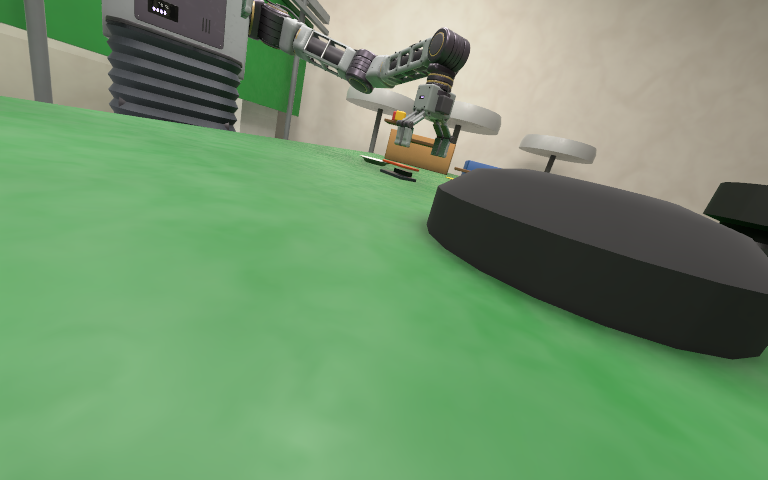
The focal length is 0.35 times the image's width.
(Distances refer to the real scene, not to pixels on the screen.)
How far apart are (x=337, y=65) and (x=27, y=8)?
1.506 metres

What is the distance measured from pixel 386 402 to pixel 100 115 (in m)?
0.648

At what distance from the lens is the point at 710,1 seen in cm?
314.4

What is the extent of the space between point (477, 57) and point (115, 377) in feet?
14.939

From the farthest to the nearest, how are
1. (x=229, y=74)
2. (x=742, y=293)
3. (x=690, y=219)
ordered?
1. (x=229, y=74)
2. (x=690, y=219)
3. (x=742, y=293)

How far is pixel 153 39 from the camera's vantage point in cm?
73.4

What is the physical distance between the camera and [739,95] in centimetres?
328.3

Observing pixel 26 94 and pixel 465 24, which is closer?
pixel 26 94

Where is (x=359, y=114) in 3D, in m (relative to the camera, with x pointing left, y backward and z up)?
(0.357, -4.220, 1.829)

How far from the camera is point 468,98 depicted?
152.35 inches

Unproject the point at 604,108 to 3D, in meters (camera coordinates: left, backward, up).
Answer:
(-2.726, -3.579, 1.625)

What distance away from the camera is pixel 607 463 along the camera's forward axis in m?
0.075

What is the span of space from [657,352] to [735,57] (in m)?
5.280

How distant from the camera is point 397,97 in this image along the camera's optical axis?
2.780 metres

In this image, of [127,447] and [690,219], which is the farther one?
[690,219]

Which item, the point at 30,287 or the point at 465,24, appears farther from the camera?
the point at 465,24

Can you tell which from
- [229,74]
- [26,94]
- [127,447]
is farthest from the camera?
[26,94]

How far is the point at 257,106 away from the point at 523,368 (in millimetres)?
4012

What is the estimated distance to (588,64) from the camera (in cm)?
350.6

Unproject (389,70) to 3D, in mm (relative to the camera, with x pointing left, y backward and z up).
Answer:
(-16, -850, 497)

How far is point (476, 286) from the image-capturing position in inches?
6.65

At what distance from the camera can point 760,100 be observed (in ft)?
10.680

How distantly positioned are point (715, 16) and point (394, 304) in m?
5.333
